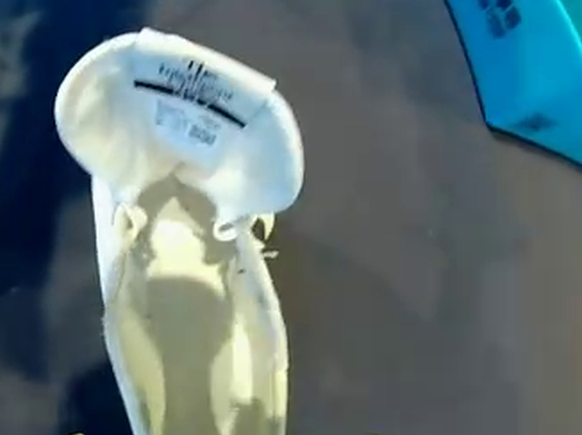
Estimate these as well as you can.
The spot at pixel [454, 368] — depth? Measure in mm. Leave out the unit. 283
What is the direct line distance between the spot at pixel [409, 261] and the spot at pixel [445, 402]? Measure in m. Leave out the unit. 0.126
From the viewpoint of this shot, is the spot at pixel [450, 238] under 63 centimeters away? yes
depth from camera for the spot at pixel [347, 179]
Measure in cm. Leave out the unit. 28.4
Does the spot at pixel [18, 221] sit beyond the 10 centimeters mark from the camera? yes
